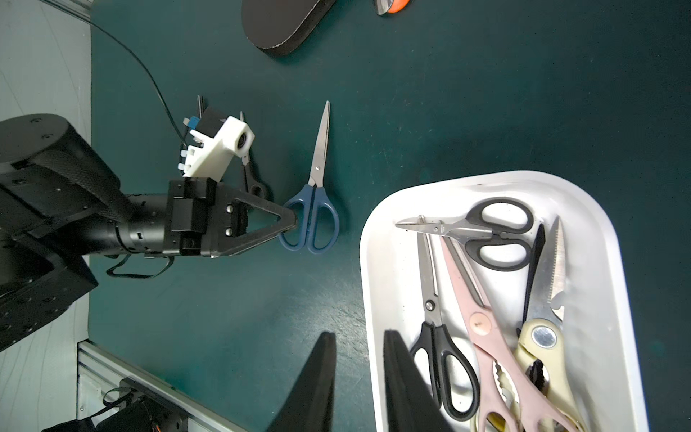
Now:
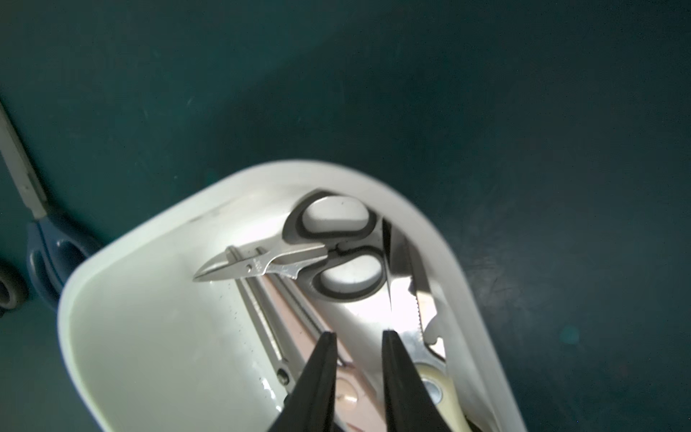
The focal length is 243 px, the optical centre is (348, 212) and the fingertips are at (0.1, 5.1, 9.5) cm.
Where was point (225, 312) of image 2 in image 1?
[398, 254]
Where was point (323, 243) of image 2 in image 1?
[491, 229]
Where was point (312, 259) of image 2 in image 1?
[479, 236]
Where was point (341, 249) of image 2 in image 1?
[501, 237]
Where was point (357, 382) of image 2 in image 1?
[493, 318]
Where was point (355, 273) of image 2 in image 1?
[504, 254]
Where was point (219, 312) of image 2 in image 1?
[395, 252]
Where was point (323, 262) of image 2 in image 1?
[488, 240]
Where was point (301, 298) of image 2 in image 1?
[464, 258]
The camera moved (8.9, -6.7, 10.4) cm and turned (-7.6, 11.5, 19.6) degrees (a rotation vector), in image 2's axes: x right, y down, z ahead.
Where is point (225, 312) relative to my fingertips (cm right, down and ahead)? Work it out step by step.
In image 1: (398, 254)
Lens distortion: small
Without the rotation = (398, 254) rotated by (7.6, -11.5, -19.6) degrees = (355, 211)
Shift in x = 355 - 225 = 130 px
Pixels from centre = 355 - 348 = 7 px
Depth = (focal length * move right - pixels from centre * move ahead) / shift = (243 * 8.9 - 7 * 10.4) / 130 = (2162.7 - 72.8) / 130 = 2089.9 / 130 = 16.1 cm
Right of the camera ~ -8.2 cm
Down from the camera ~ 6.2 cm
From the fingertips = (right, down, depth) - fingertips = (-8.2, 6.2, 16.1) - (0.1, 5.1, 9.5) = (-8.3, 1.1, 6.6) cm
Is that point where the fingertips would close? no
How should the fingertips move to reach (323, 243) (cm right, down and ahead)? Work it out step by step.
In image 1: (491, 229)
Lens distortion: small
Without the rotation = (491, 229) rotated by (7.6, -11.5, -19.6) degrees = (426, 160)
Shift in x = 426 - 323 = 103 px
Pixels from centre = 426 - 348 = 78 px
Depth = (focal length * move right - pixels from centre * move ahead) / shift = (243 * 8.9 - 78 * 10.4) / 103 = (2162.7 - 811.2) / 103 = 1351.5 / 103 = 13.1 cm
Right of the camera = (x - centre x) * depth / focal length = (323 - 348) * 13.1 / 243 = -1.3 cm
Down from the camera = (y - centre y) * depth / focal length = (243 - 212) * 13.1 / 243 = 1.7 cm
From the fingertips = (right, down, depth) - fingertips = (-1.3, 1.7, 13.1) - (0.1, 5.1, 9.5) = (-1.4, -3.4, 3.6) cm
Is that point where the fingertips would close? no
